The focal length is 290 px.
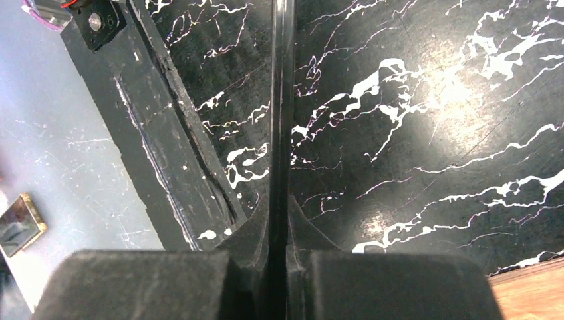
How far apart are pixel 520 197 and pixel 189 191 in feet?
1.108

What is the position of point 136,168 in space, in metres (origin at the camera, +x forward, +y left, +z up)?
(0.391, 0.199, -0.007)

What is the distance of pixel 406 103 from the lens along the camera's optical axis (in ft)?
0.809

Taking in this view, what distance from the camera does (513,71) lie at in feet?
0.701

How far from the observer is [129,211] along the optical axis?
1.369ft

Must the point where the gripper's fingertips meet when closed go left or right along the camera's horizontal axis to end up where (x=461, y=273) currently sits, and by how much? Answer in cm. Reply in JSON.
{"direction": "right", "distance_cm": 2.9}

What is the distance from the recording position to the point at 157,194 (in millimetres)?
386

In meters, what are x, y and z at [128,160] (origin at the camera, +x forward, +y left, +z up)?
(0.395, 0.213, 0.004)

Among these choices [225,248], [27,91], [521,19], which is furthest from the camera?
[27,91]

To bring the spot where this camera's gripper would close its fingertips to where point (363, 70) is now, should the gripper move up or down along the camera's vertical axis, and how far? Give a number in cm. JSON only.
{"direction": "up", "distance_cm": 9.9}

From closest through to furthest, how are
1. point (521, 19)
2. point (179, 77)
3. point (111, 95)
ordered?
1. point (521, 19)
2. point (179, 77)
3. point (111, 95)

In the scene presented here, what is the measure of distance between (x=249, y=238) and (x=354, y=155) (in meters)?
0.203

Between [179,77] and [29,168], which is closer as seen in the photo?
[179,77]

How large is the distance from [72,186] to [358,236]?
0.448 meters

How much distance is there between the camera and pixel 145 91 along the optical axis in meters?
0.361

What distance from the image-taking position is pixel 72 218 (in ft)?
1.567

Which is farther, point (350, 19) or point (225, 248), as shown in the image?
point (350, 19)

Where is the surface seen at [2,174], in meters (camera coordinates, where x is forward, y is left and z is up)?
(0.538, 0.526, -0.021)

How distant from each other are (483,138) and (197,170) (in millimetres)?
297

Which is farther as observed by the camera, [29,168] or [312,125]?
[29,168]

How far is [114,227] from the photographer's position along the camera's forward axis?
438 millimetres

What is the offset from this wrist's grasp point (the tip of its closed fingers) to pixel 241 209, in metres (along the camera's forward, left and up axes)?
(0.191, 0.041, -0.037)

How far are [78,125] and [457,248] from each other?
50.5cm

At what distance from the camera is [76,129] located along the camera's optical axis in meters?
0.425

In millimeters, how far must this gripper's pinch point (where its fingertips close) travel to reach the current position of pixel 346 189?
152

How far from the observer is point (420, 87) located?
240mm

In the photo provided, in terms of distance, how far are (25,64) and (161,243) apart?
35.0 cm
